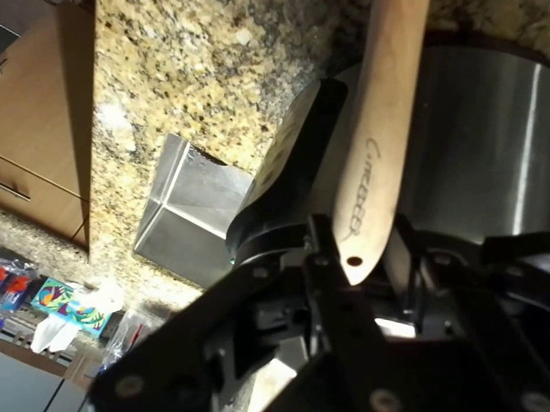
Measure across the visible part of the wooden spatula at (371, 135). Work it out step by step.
Actual size: about 2.0 cm
Endpoints: (352, 132), (407, 142)
Apparent size = sqrt((407 - 352)^2 + (142 - 132)^2) = 56 px
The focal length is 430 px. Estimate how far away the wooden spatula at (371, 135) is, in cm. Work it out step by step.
Distance from the camera = focal length * actual size / apparent size = 430 * 2.0 / 56 = 15.4 cm
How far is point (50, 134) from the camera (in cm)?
120.7
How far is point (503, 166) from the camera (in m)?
0.211
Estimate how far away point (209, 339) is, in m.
0.094
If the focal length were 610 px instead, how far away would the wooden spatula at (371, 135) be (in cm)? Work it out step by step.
Distance from the camera = focal length * actual size / apparent size = 610 * 2.0 / 56 = 21.8 cm
